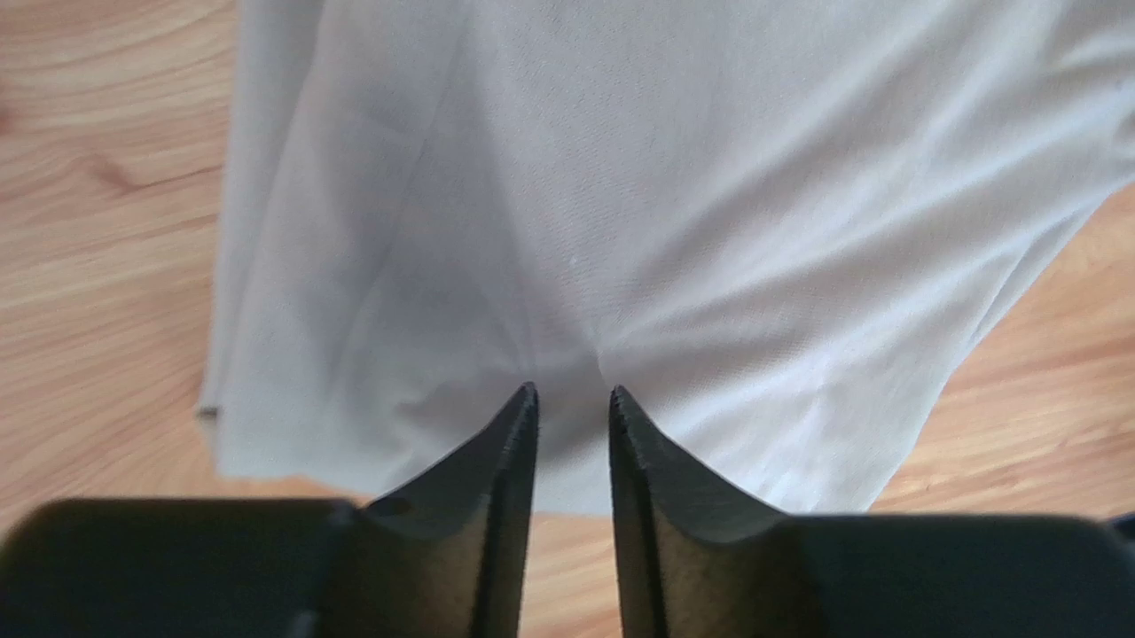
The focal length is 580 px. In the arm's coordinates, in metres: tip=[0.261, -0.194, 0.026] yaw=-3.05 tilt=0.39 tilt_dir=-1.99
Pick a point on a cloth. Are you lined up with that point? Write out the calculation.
Cloth: pixel (719, 205)
Where the gripper would land: (562, 365)
Error right in the picture ~ 0.039 m
Error up in the picture ~ 0.045 m
Picture right, in the arm's axes = (cos(yaw), sin(yaw)) = (cos(-3.05), sin(-3.05)) = (-0.996, -0.091)
Picture up, in the arm's axes = (-sin(yaw), cos(yaw)) = (0.091, -0.996)
Move = error right * picture right + error up * picture up = 0.039 * (-0.996, -0.091) + 0.045 * (0.091, -0.996) = (-0.035, -0.048) m
New position = tip + move = (0.261, -0.194) + (-0.035, -0.048) = (0.226, -0.242) m
Length of the move = sqrt((-0.035)**2 + (-0.048)**2) = 0.059 m
Lined up (within 0.02 m)? 0.059 >= 0.02, so no
